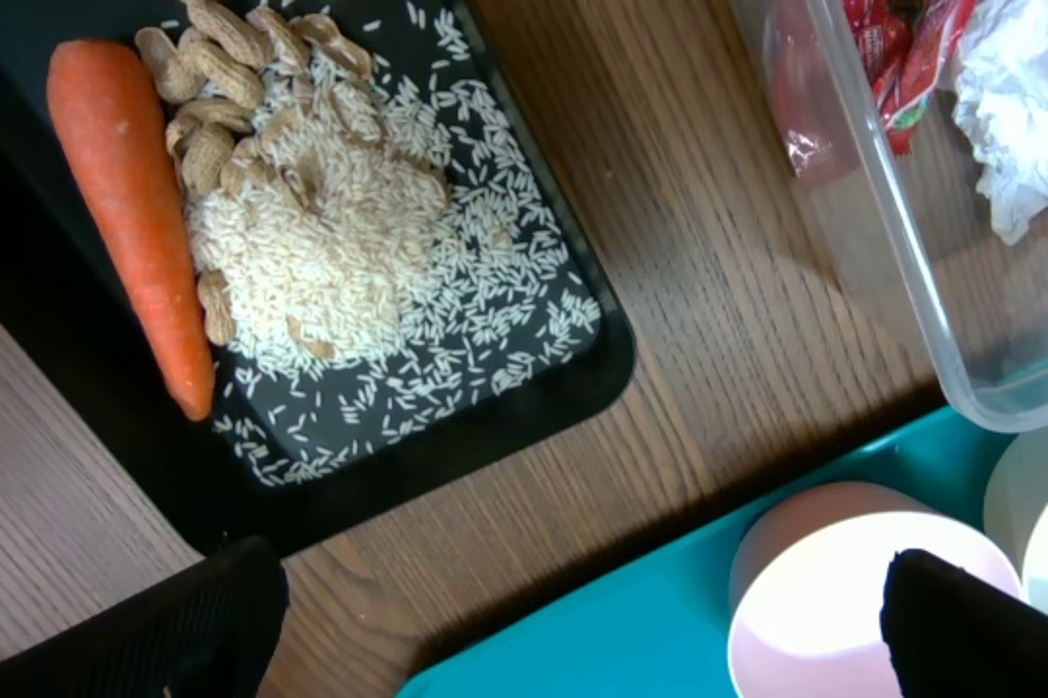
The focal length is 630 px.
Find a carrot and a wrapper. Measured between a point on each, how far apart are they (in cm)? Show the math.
Carrot: at (136, 214), depth ≈ 21.1 cm
Wrapper: at (895, 57), depth ≈ 20.8 cm
Difference across the image ≈ 26.0 cm
Depth difference = 21.1 − 20.8 = 0.3 cm
Distance = √(difference across the image² + depth difference²) = √(26.0² + 0.3²) = 26.0 cm
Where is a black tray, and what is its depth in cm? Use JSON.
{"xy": [567, 369], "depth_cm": 25.9}
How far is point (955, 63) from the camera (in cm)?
20.7
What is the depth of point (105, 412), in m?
0.225
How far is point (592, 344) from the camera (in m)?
0.257
